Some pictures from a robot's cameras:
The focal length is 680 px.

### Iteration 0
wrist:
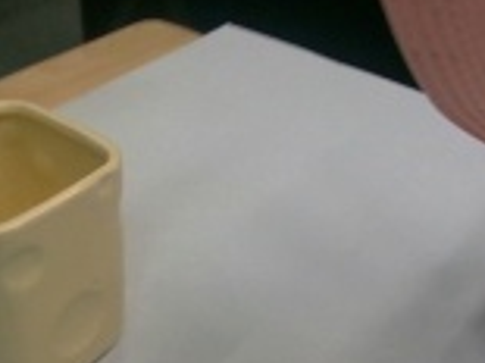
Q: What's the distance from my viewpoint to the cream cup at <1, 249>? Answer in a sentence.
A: The distance between the lens and the cream cup at <1, 249> is 24.0 cm.
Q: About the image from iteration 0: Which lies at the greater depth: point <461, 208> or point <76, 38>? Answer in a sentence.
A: Given point <461, 208> and point <76, 38>, the farther one from the lens is point <76, 38>.
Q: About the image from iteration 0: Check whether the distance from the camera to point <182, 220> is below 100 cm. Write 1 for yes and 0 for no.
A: 1

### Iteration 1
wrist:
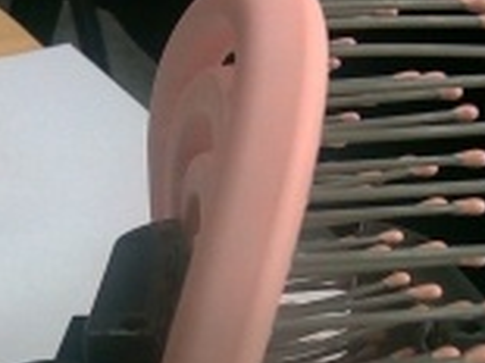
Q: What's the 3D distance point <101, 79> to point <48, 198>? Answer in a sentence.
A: The real-world distance between point <101, 79> and point <48, 198> is approximately 14.7 cm.
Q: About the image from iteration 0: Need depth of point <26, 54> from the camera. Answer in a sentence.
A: Relative to the camera, point <26, 54> sits at a depth of 198.1 cm.

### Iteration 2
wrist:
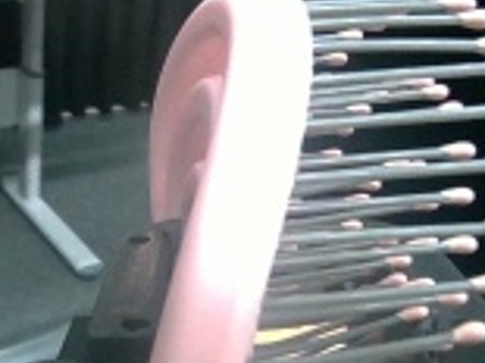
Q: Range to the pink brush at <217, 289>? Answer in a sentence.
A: In this image, the depth of the pink brush at <217, 289> is roughly 6.3 cm.
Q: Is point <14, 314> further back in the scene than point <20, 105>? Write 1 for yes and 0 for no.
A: 0
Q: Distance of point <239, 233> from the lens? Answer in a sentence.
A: Seen from the camera, point <239, 233> lies at a depth of 6.4 cm.
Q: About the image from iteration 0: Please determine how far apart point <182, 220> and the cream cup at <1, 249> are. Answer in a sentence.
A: The distance from point <182, 220> to the cream cup at <1, 249> is 19.7 cm.
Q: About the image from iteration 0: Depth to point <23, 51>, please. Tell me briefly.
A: Point <23, 51> lies at roughly 199.1 cm from the camera.

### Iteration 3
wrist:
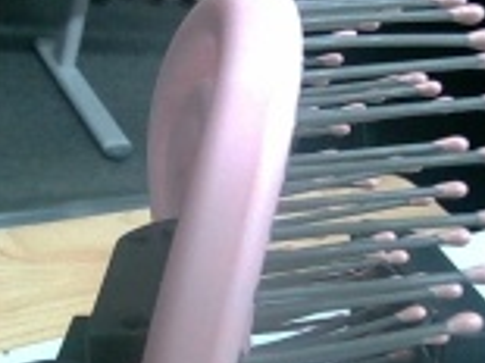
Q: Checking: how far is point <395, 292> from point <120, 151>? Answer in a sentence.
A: The vector from point <395, 292> to point <120, 151> has a length of 148.4 cm.
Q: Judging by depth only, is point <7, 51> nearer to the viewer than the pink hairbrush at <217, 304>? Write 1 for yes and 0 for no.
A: 0
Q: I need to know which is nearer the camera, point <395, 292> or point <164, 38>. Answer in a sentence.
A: Of point <395, 292> and point <164, 38>, the lower depth value goes to point <395, 292>.
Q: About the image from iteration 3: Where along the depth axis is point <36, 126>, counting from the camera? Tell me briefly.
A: Point <36, 126> is at a depth of 153.4 cm.
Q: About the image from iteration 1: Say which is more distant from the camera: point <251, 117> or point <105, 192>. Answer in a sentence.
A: Depth comparison of point <251, 117> and point <105, 192>: the farther is point <105, 192>.

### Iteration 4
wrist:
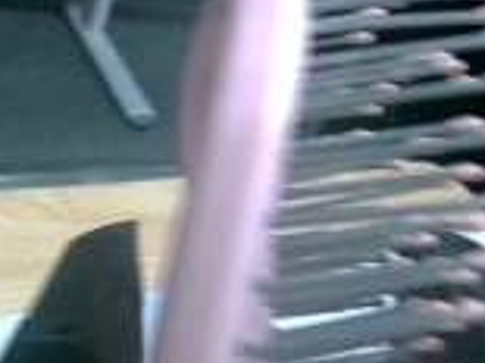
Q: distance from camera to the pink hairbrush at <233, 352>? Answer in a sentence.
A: From the viewpoint of this photo, the pink hairbrush at <233, 352> is 6.4 cm away.

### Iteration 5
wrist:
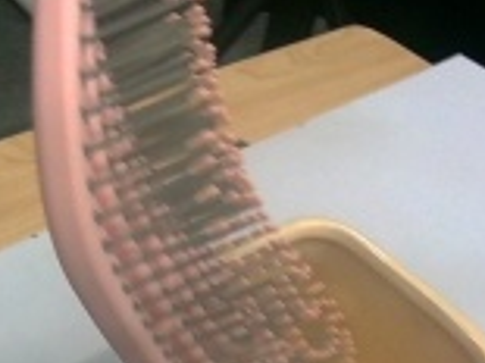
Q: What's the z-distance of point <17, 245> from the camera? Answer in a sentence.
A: Seen from the camera, point <17, 245> lies at a depth of 32.9 cm.
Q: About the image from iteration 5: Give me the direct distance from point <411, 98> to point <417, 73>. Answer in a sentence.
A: The direct distance between point <411, 98> and point <417, 73> works out to 7.9 cm.
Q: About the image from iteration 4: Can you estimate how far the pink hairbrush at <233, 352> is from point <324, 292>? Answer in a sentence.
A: The actual distance between point <324, 292> and the pink hairbrush at <233, 352> is close to 1.4 cm.
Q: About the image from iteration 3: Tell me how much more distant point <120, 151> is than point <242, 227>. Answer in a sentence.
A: The camera's distance to point <120, 151> is greater than its distance to point <242, 227> by 147.1 cm.
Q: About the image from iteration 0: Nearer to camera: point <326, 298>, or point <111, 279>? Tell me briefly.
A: Depth-wise, of point <326, 298> and point <111, 279>, the nearer is point <111, 279>.
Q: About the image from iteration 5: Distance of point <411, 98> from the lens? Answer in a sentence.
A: The distance between the camera and point <411, 98> comes out to 51.4 cm.
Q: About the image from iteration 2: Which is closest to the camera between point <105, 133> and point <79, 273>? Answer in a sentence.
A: Between point <79, 273> and point <105, 133>, the nearer to the camera turns out to be point <79, 273>.
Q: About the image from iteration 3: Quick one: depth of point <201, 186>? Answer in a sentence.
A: Seen from the camera, point <201, 186> lies at a depth of 6.5 cm.
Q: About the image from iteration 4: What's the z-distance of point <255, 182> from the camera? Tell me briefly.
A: Point <255, 182> appears at a camera distance of 6.7 cm.
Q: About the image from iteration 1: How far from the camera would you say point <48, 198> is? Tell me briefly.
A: The camera is separated from point <48, 198> by 40.9 cm.
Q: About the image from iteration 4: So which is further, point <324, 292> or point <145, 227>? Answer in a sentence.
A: Checking point <324, 292> against point <145, 227>, the farther from the camera turns out to be point <145, 227>.
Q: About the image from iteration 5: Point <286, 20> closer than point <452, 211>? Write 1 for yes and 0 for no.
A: 0
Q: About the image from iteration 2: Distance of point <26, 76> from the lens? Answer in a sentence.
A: Relative to the camera, point <26, 76> sits at a depth of 167.0 cm.
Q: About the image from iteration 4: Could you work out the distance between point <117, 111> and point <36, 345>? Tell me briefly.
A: The distance of point <117, 111> from point <36, 345> is about 152.6 cm.
